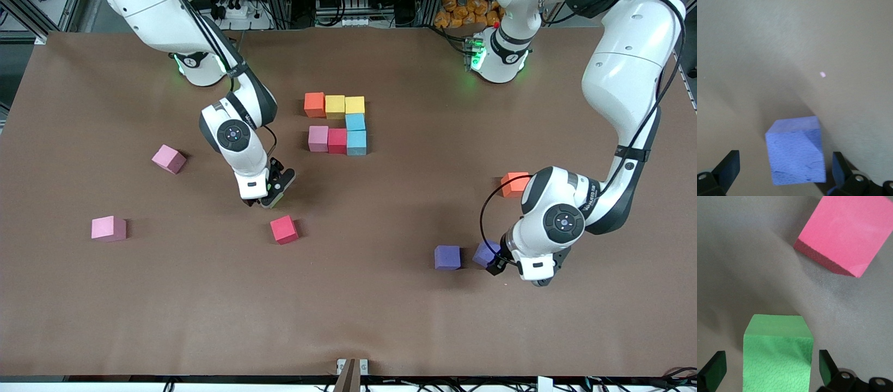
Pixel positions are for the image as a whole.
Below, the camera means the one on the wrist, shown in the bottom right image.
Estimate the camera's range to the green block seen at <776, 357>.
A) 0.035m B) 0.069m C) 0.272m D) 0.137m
D) 0.137m
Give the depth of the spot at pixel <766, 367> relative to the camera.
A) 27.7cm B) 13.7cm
B) 13.7cm
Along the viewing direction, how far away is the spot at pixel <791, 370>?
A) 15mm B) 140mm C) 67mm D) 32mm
B) 140mm
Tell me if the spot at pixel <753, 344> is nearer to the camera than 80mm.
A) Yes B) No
B) No
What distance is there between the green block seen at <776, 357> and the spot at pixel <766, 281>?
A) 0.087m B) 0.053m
A) 0.087m
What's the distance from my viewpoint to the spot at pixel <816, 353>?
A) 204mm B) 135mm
A) 204mm
